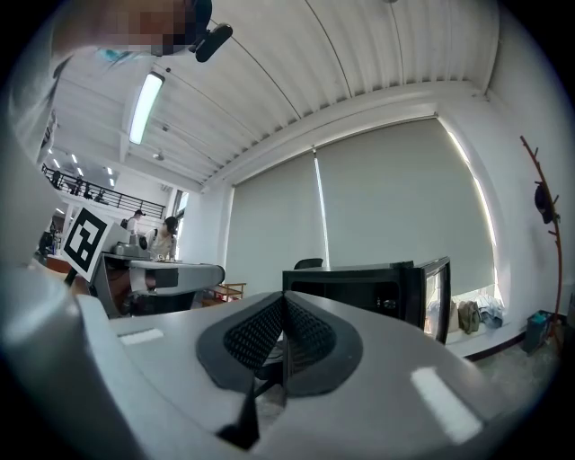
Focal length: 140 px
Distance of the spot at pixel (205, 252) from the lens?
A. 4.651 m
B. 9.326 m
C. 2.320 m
C
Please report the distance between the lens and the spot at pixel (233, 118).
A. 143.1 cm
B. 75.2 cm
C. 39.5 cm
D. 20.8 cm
A
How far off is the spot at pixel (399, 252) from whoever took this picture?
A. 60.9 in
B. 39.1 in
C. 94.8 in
B
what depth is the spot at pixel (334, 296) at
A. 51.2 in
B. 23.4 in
B
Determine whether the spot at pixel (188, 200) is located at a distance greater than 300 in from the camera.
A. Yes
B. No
B
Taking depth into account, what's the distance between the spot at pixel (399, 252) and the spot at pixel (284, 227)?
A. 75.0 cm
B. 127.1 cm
B
